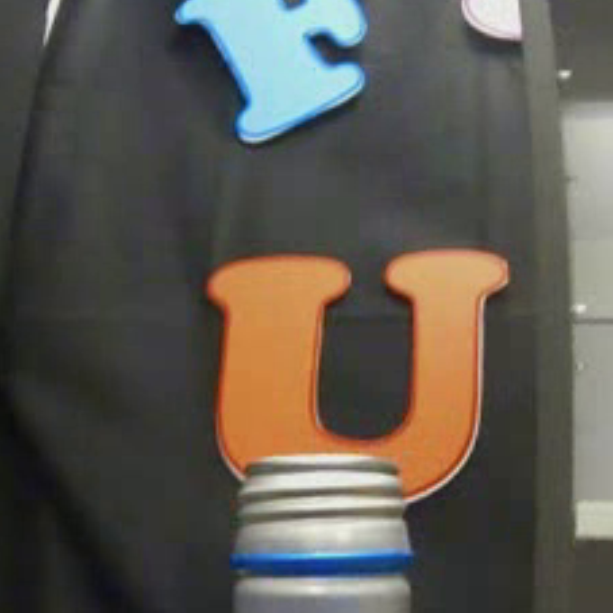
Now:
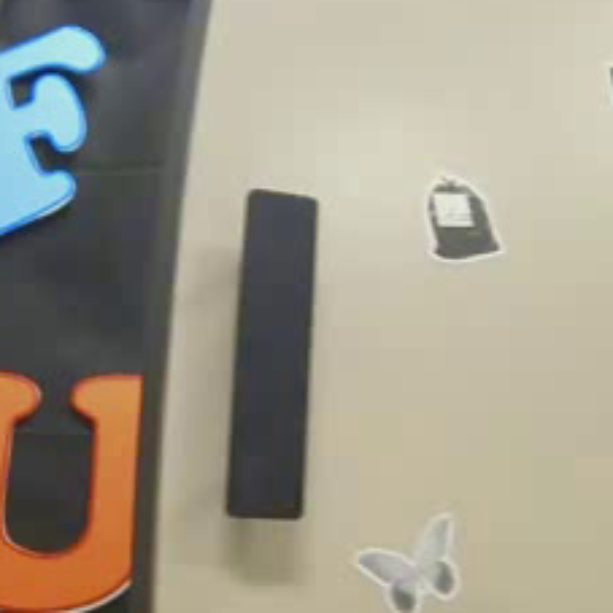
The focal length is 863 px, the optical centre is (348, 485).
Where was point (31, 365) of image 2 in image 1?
[337, 248]
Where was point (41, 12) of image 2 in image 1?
out of view
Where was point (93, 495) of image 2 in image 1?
[415, 375]
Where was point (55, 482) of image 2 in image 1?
[371, 364]
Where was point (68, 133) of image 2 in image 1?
[348, 28]
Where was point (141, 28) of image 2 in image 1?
out of view
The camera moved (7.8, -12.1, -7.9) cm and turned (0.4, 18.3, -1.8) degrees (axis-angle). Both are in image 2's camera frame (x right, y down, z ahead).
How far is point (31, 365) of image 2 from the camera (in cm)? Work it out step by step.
In image 1: (337, 248)
Lens distortion: too large to triangulate
Depth by eye ≈ 87.3 cm
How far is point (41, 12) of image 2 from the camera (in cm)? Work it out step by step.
In image 1: out of view, so can't triangulate
Depth by eye ≈ 95.5 cm
